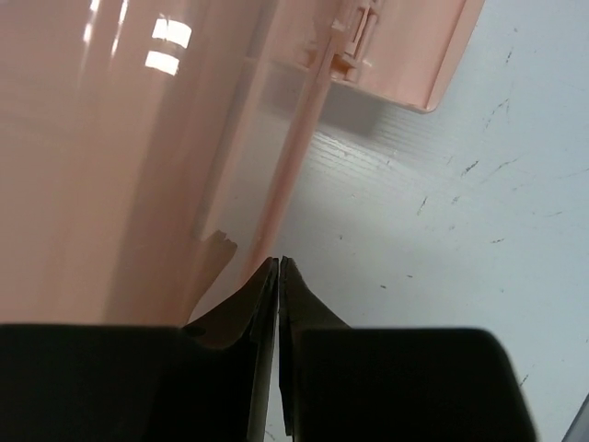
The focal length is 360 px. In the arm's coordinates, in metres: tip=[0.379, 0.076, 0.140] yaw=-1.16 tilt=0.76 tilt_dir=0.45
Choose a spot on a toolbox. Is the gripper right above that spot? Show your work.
Toolbox: pixel (138, 138)
Where the gripper would land: (292, 226)
Error right in the picture: about -0.112 m
Error up in the picture: about 0.063 m
Picture right, in the arm's axes = (cos(yaw), sin(yaw)) = (cos(-1.16), sin(-1.16)) = (0.399, -0.917)
Picture up, in the arm's axes = (-sin(yaw), cos(yaw)) = (0.917, 0.399)
Move = error right * picture right + error up * picture up = -0.112 * (0.399, -0.917) + 0.063 * (0.917, 0.399) = (0.013, 0.128) m
Target = tip + move = (0.379, 0.076) + (0.013, 0.128) = (0.392, 0.204) m
Length of the move = sqrt(0.013^2 + 0.128^2) = 0.129 m
Lined up (within 0.02 m)? 0.129 >= 0.02, so no
